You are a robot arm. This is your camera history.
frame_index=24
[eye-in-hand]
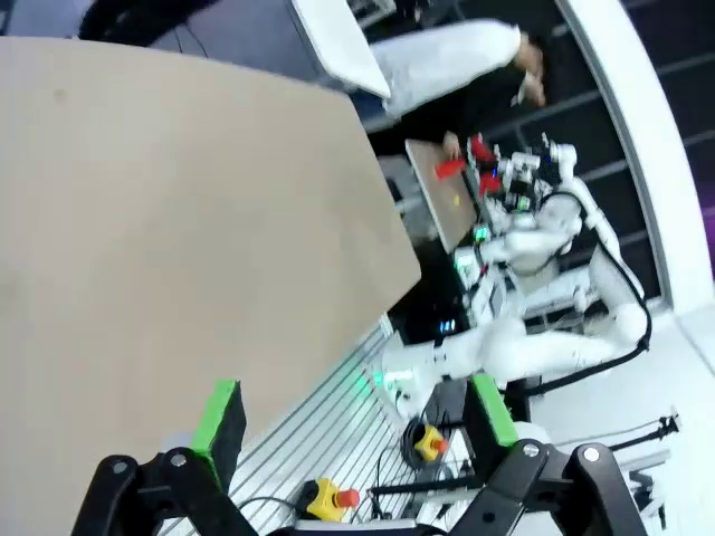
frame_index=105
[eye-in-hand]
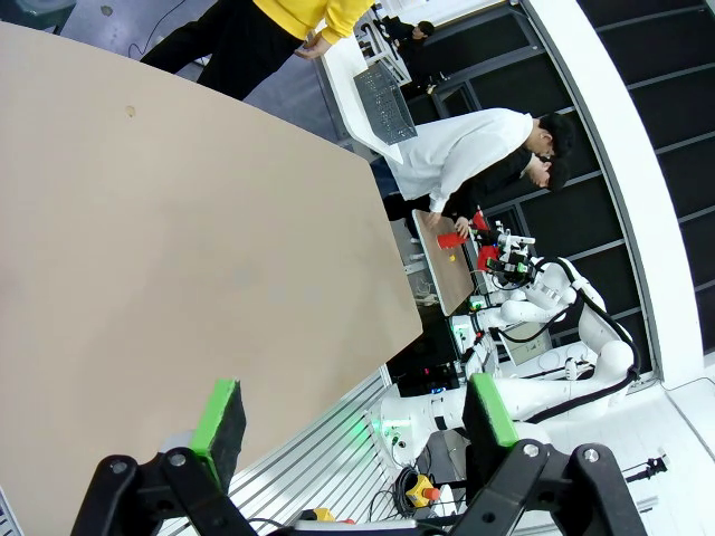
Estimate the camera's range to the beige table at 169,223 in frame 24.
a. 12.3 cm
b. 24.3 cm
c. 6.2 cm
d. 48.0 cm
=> d.
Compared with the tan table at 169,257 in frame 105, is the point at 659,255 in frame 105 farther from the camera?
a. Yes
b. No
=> a.
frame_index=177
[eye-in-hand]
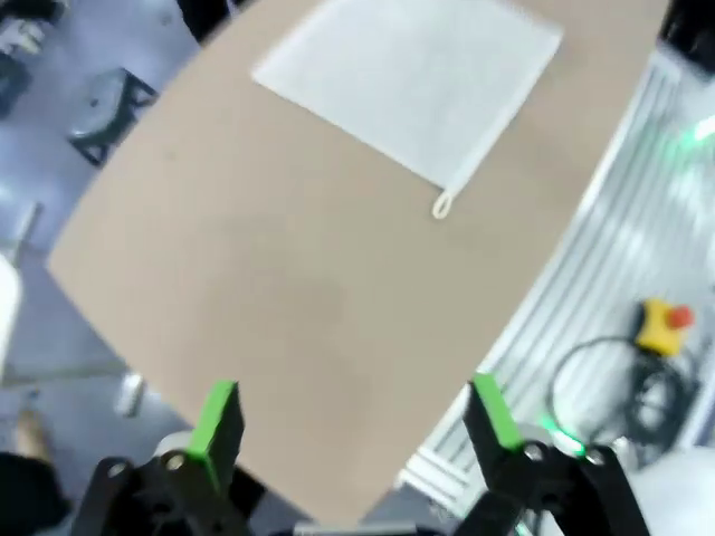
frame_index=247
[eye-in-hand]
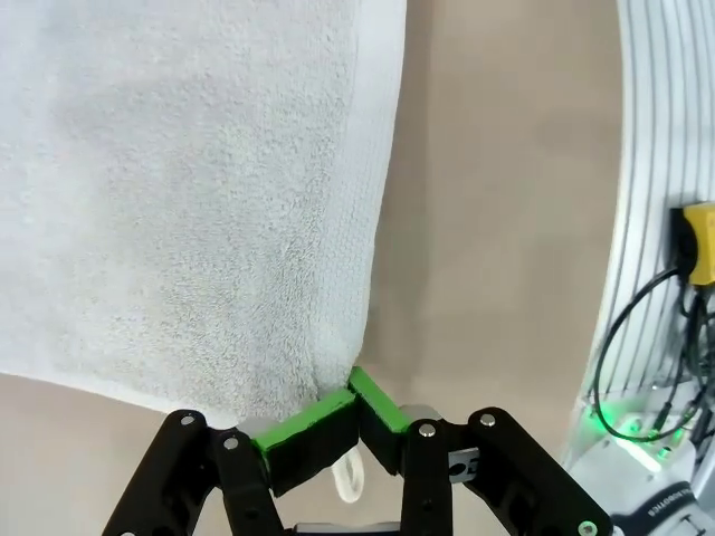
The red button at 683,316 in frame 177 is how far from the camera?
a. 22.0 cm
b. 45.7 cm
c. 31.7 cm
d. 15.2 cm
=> b.
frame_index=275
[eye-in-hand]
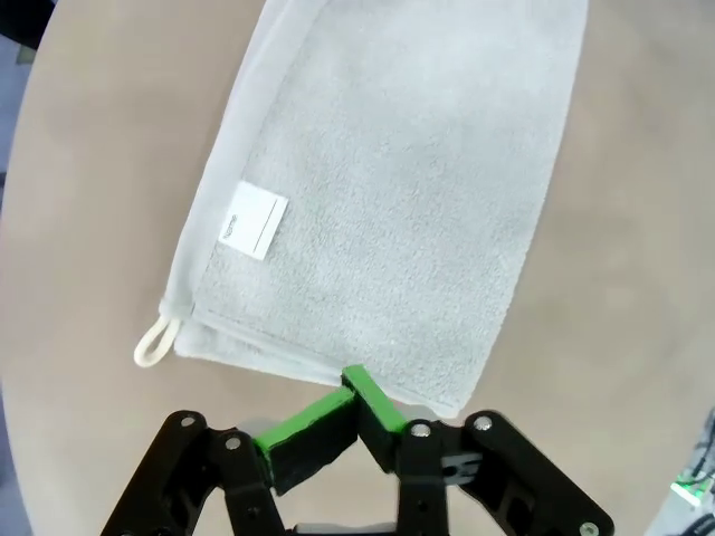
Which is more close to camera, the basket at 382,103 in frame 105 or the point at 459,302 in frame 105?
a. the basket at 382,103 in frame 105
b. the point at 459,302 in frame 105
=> a.
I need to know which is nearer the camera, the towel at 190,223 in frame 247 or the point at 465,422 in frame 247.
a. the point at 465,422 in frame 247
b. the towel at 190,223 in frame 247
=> b.
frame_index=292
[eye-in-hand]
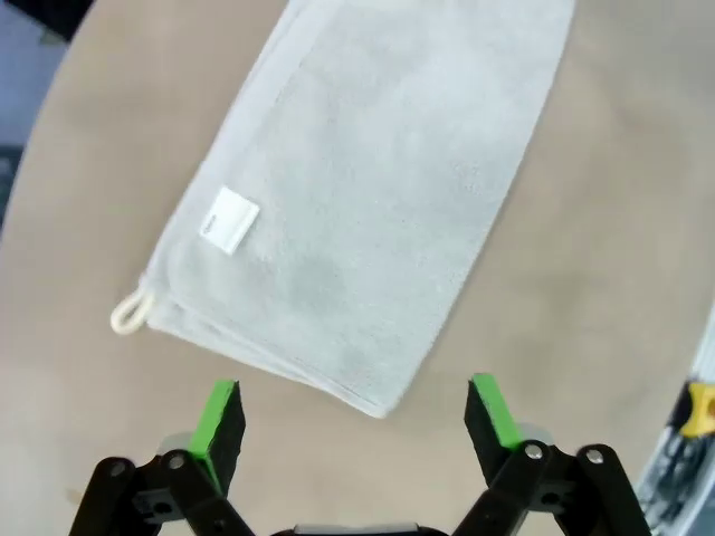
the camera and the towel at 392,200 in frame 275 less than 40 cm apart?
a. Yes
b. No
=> a.
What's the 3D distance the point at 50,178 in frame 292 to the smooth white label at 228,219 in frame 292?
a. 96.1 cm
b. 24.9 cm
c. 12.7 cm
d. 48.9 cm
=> c.
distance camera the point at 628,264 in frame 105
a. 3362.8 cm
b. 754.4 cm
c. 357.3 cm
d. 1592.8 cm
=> c.
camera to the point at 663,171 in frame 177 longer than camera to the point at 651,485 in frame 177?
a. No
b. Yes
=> b.
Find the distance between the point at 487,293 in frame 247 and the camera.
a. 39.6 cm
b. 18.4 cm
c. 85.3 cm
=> b.
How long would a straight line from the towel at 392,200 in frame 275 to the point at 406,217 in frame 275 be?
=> 1.1 cm
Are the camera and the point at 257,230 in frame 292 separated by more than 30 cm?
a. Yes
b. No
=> b.
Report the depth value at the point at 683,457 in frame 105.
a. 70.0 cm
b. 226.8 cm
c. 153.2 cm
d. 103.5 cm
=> b.
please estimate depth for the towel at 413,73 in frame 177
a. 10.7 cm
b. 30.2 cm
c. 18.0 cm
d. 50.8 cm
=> d.
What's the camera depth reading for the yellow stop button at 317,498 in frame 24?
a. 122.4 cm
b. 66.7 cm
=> b.
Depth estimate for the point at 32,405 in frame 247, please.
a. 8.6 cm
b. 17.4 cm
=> b.
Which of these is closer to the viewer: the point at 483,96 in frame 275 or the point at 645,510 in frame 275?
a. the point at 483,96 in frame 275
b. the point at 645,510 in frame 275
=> a.
